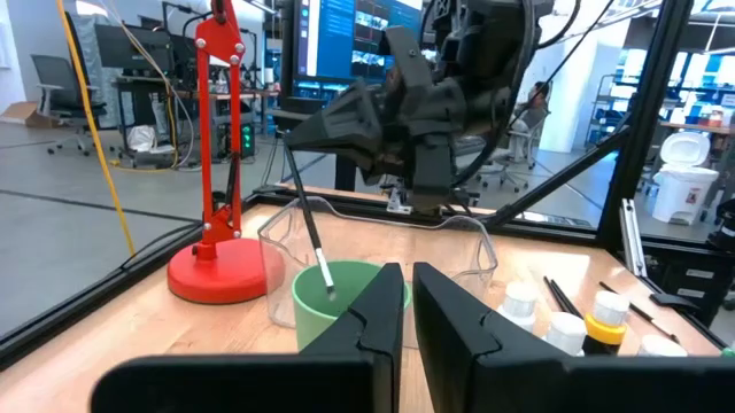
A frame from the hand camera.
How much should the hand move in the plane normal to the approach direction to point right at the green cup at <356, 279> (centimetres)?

left 2.2 / down 10.2

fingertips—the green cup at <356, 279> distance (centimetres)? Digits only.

20.0

